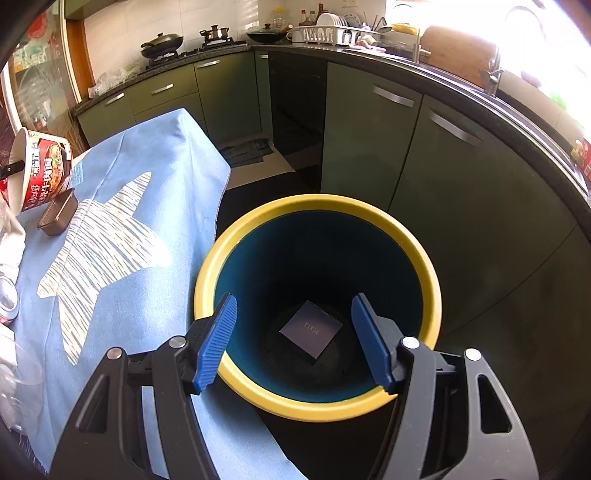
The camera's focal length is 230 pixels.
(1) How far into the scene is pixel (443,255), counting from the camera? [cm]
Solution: Roughly 48.0 centimeters.
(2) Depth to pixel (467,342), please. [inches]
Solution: Looks like 17.5 inches.
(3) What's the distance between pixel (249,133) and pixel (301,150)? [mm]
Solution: Somewhere around 705 millimeters.
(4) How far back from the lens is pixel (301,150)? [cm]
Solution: Looks like 107.6 centimeters.
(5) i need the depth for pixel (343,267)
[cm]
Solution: 30.5 centimeters, roughly.
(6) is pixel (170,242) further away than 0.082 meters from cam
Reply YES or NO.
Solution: YES.
